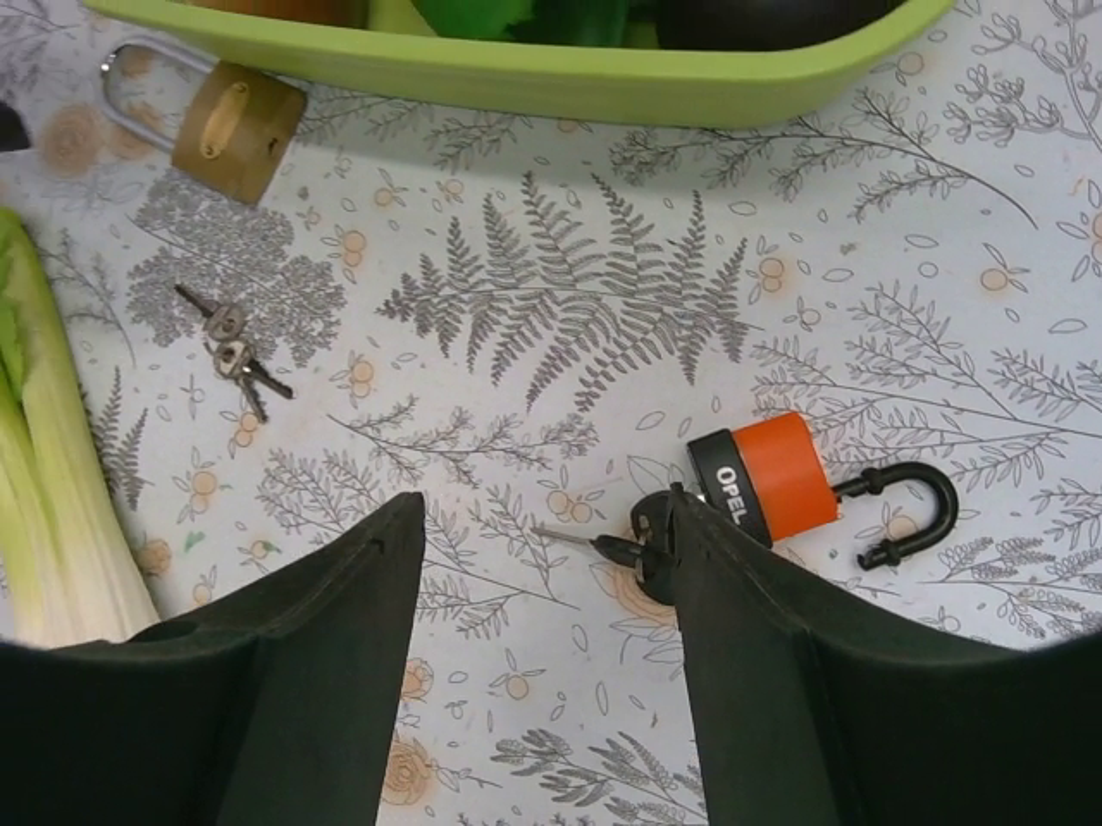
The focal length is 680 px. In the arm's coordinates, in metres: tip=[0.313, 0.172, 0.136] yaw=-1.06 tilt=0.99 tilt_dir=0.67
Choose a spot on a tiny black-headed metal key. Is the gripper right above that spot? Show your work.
Tiny black-headed metal key: pixel (641, 529)
Going straight down, the gripper lands at: (621, 499)
Error right in the image: about 0.009 m
Error up in the image: about -0.011 m
Image right, in the arm's axes = (cos(yaw), sin(yaw)) = (cos(-1.06), sin(-1.06)) = (0.489, -0.872)
Image up, in the arm's axes = (-sin(yaw), cos(yaw)) = (0.872, 0.489)
Move = error right * image right + error up * image up = 0.009 * (0.489, -0.872) + (-0.011) * (0.872, 0.489) = (-0.005, -0.013) m
New position = tip + move = (0.313, 0.172) + (-0.005, -0.013) = (0.308, 0.159) m
Length of the move = sqrt((-0.005)^2 + (-0.013)^2) = 0.014 m
Lined up (within 0.02 m)? 0.014 < 0.02, so yes
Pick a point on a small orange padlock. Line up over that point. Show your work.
Small orange padlock: pixel (784, 480)
Going straight down, the gripper lands at: (621, 499)
Error right in the image: about 0.059 m
Error up in the image: about 0.007 m
Image right, in the arm's axes = (cos(yaw), sin(yaw)) = (cos(-1.06), sin(-1.06)) = (0.489, -0.872)
Image up, in the arm's axes = (-sin(yaw), cos(yaw)) = (0.872, 0.489)
Move = error right * image right + error up * image up = 0.059 * (0.489, -0.872) + 0.007 * (0.872, 0.489) = (0.035, -0.048) m
New position = tip + move = (0.313, 0.172) + (0.035, -0.048) = (0.348, 0.124) m
Length of the move = sqrt(0.035^2 + (-0.048)^2) = 0.059 m
Lined up before moving (within 0.02 m)? 0.059 >= 0.02, so no
